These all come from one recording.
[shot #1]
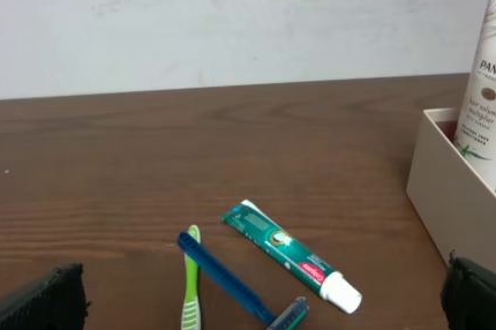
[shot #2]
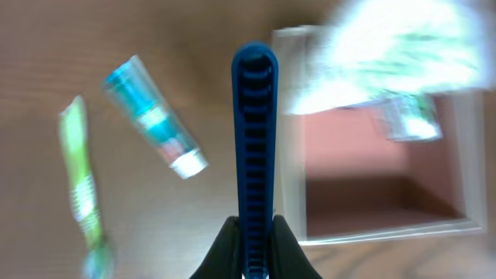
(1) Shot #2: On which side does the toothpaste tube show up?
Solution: left
